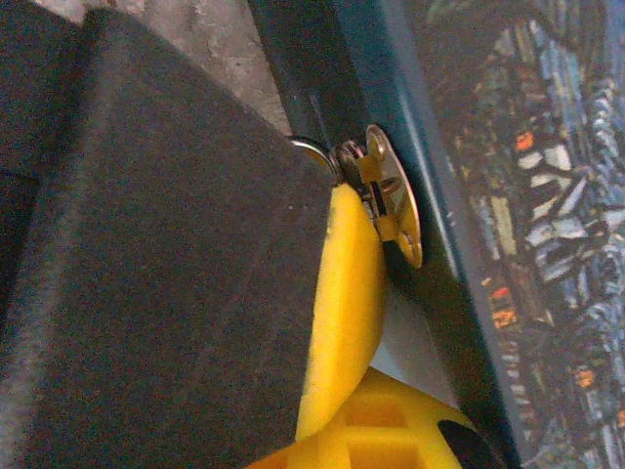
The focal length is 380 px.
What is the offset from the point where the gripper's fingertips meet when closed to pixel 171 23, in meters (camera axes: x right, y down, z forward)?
(-0.042, -0.096, 0.015)

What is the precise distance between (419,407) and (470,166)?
0.043 m

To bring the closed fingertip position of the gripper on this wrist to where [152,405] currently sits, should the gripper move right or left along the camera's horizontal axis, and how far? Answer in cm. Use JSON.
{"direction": "left", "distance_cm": 1.8}

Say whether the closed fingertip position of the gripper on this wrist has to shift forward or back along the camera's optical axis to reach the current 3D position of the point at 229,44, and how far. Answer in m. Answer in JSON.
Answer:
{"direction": "forward", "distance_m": 0.019}

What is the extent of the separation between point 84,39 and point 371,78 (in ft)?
0.121

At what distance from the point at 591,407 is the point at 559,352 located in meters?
0.011

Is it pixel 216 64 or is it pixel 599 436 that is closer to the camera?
pixel 599 436

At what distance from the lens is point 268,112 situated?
0.381ft

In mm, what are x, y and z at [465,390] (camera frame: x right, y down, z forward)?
(27, 27, 66)

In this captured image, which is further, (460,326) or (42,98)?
(460,326)

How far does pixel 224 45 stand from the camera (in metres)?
0.112

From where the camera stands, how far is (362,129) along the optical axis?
0.224 ft

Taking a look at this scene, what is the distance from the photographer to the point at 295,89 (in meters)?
0.100

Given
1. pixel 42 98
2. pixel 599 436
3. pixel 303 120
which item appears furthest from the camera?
pixel 303 120

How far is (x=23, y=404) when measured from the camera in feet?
0.115

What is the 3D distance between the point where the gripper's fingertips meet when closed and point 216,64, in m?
0.092

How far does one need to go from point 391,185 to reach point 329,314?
0.90 inches

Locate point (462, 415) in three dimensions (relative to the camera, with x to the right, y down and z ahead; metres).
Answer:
(0.025, 0.030, 0.064)

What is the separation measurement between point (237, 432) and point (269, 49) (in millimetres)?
100

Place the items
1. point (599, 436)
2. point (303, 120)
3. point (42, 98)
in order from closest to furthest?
point (42, 98)
point (599, 436)
point (303, 120)

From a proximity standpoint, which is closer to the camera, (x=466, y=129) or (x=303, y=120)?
(x=466, y=129)

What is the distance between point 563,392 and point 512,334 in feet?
0.045

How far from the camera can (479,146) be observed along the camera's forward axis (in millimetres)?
51

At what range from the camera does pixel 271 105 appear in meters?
0.116

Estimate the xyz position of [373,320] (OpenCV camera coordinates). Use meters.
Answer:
(0.010, 0.015, 0.066)

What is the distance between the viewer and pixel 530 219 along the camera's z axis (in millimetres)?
53

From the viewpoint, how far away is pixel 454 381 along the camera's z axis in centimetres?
6.9
